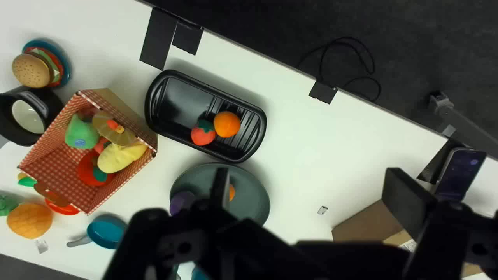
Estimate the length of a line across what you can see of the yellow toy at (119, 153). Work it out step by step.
Real span ≈ 10.6 cm
Edges: (98, 168), (139, 141)
Span in the image = √((139 - 98)² + (168 - 141)²) = 49 px
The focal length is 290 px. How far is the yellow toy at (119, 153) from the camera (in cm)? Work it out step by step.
Distance = focal length × real span / span in the image = 290 × 10.6 / 49 = 62.7 cm
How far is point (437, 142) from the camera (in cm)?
62.6
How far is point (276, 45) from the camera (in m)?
1.304
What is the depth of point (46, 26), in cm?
55.2
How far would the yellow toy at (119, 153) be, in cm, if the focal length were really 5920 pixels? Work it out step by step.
Distance = focal length × real span / span in the image = 5920 × 10.6 / 49 = 1280.7 cm
